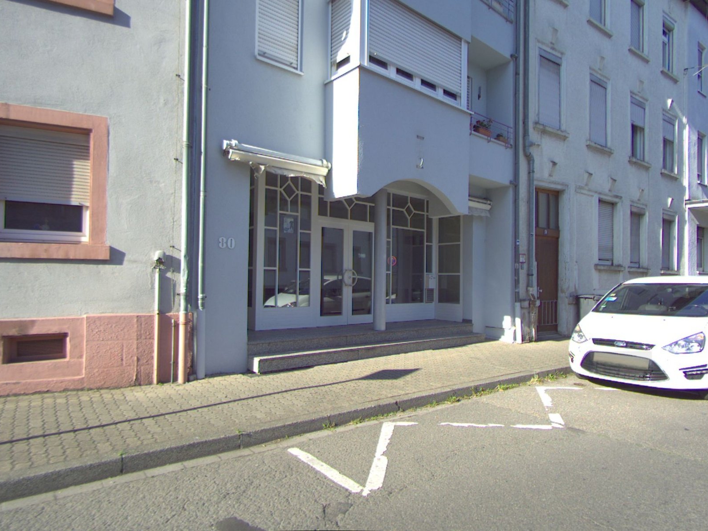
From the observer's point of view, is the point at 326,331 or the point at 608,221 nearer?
the point at 326,331

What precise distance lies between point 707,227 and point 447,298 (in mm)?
13497

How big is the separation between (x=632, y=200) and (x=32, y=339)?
616 inches

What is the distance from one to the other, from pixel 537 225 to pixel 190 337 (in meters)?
8.85

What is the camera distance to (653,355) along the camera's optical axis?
5.79 m

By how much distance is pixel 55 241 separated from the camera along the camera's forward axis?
16.7 ft

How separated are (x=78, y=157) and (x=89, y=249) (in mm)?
1155

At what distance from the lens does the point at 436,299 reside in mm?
11140

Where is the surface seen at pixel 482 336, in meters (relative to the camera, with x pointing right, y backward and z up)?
(2.92, -10.08, -1.54)

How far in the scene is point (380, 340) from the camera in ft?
26.3

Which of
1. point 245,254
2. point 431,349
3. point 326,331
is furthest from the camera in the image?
point 431,349

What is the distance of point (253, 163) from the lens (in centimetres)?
624

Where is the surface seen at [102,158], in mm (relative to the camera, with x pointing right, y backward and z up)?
(-3129, -5279, 1280)

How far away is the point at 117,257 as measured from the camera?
5341 millimetres

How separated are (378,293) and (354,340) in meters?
1.01

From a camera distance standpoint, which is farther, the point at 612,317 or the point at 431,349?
the point at 431,349

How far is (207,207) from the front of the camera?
234 inches

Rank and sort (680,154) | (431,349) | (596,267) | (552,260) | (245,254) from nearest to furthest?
(245,254) → (431,349) → (552,260) → (596,267) → (680,154)

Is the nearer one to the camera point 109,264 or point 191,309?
point 109,264

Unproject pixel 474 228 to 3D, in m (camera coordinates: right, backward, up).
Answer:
(2.79, -10.34, 0.83)

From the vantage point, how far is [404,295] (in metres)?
11.7

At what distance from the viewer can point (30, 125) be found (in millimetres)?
5088

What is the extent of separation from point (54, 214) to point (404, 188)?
5.92m
